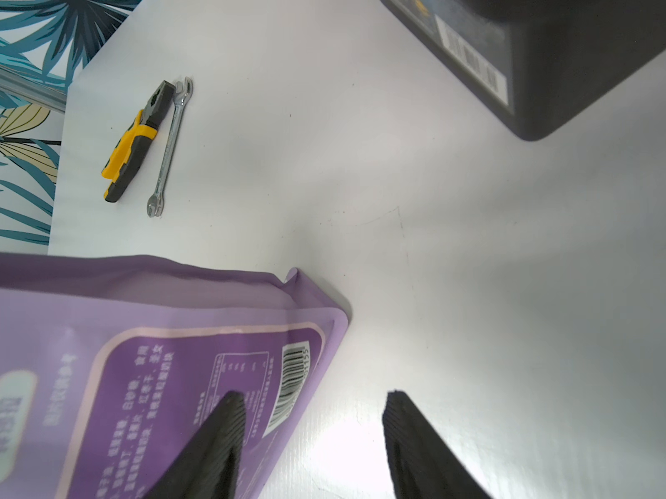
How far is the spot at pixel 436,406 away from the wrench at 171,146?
33.7cm or so.

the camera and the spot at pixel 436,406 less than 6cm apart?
No.

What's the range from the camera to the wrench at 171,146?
I'd say 30.4cm.

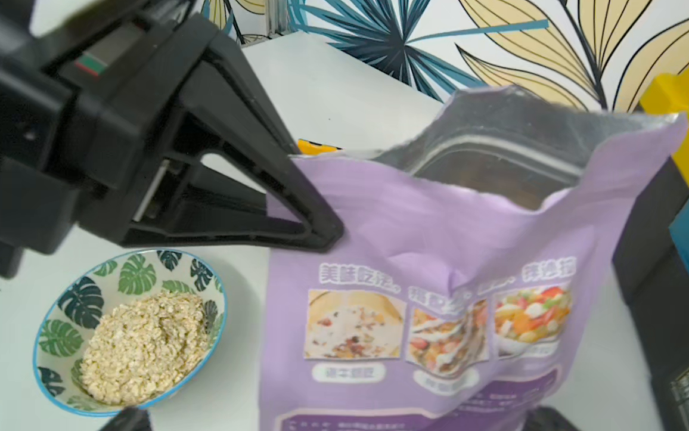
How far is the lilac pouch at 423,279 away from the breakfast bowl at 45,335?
26.1cm or so.

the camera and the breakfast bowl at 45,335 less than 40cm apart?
Yes.

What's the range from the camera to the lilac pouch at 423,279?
I'd say 15.8cm.

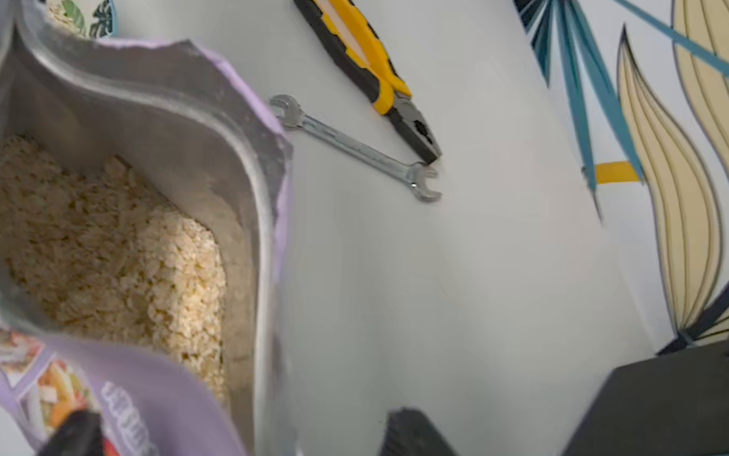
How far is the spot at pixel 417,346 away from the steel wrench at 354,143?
14.1cm or so.

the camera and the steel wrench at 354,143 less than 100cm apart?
Yes.

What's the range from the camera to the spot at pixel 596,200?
I'd say 58.6cm.

